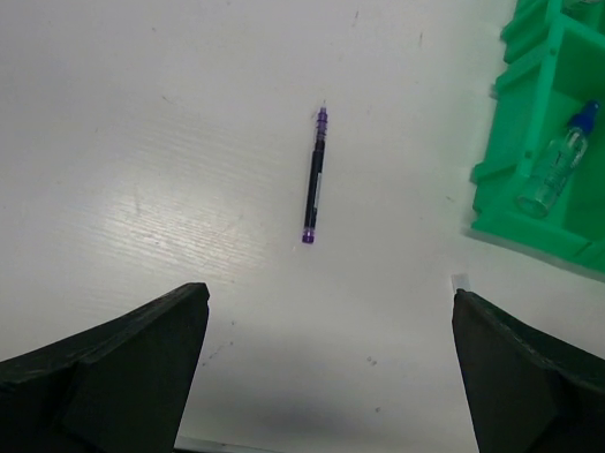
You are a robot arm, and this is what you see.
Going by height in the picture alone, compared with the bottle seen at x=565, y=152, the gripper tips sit lower.
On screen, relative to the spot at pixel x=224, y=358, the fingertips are higher.
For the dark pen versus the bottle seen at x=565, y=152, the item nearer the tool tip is the dark pen.
